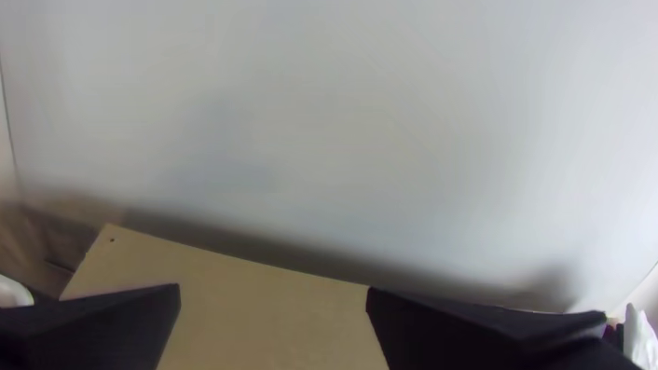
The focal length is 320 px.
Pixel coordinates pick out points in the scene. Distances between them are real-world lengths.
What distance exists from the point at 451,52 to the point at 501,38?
79mm

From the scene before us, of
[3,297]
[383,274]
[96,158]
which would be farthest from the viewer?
[383,274]

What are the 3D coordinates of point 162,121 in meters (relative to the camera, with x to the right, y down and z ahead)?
(-0.238, -0.098, 0.419)

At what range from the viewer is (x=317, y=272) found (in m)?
0.595

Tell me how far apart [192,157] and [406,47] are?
341 millimetres

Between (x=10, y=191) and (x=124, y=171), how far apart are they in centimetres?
41.6

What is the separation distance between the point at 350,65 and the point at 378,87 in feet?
0.148

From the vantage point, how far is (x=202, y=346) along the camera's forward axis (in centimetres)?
29.9

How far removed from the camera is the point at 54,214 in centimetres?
52.8

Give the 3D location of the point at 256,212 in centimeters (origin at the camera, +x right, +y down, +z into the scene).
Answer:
(-11.7, 4.5, 51.5)

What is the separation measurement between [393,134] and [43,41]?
565mm

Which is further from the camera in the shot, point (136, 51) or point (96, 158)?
point (96, 158)

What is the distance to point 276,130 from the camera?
433 mm

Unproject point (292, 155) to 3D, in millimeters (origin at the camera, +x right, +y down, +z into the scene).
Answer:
(-52, -43, 455)

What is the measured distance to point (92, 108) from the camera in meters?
0.398

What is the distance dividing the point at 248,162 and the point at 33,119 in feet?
1.420

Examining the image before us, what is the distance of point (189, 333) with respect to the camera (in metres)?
0.305

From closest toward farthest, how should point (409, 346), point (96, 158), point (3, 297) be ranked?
point (409, 346) < point (3, 297) < point (96, 158)

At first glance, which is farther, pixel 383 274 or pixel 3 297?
pixel 383 274

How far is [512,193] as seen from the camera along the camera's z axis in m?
0.493

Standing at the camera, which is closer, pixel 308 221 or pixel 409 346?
pixel 409 346

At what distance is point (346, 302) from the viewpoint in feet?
1.343

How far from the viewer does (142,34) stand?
0.342 m
